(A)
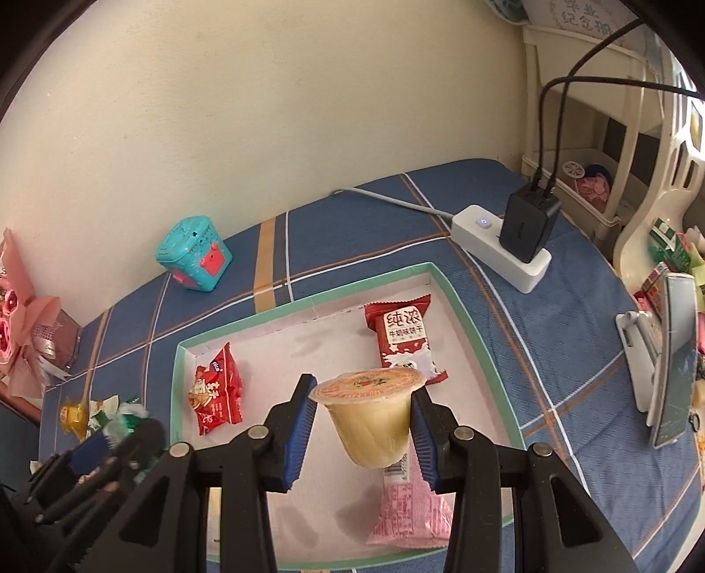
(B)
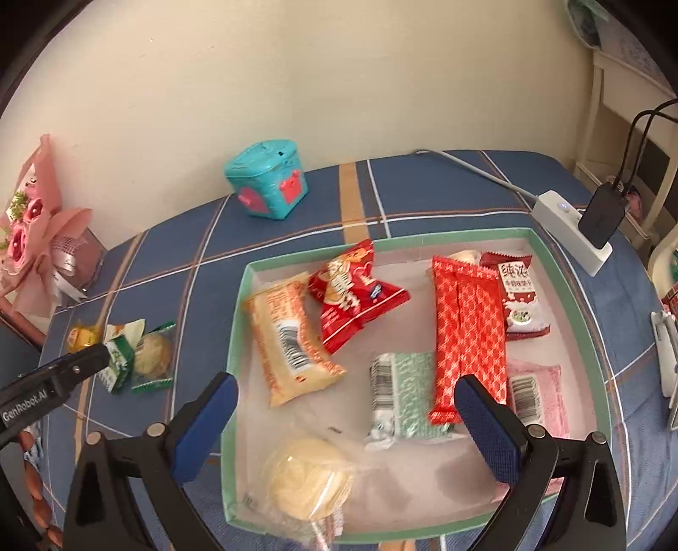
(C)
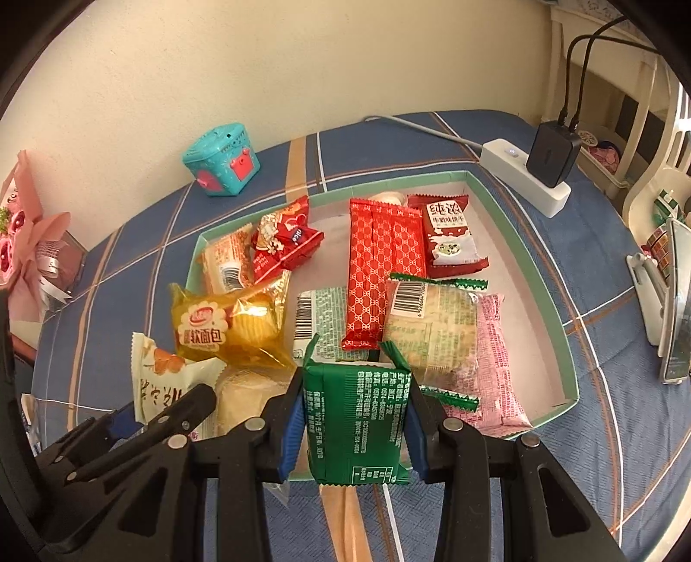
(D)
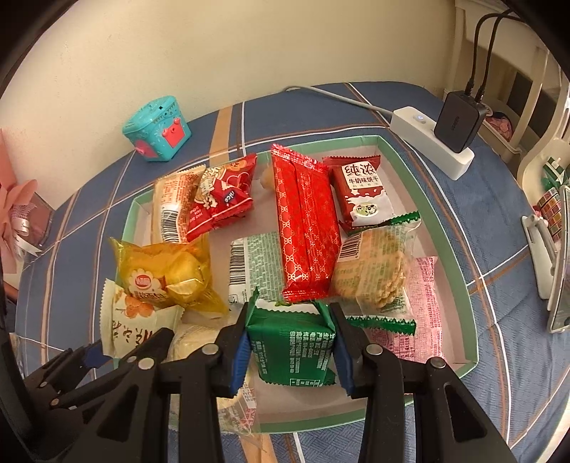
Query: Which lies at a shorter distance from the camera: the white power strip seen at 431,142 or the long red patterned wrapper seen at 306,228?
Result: long red patterned wrapper
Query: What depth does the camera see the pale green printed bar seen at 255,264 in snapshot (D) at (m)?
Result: 0.155
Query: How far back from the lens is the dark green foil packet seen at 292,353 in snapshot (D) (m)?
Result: 0.101
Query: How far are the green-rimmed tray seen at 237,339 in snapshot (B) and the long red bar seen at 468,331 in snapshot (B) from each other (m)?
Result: 0.179
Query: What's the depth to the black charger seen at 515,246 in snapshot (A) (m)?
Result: 0.225
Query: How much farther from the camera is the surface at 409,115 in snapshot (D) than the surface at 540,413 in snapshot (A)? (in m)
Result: 0.037
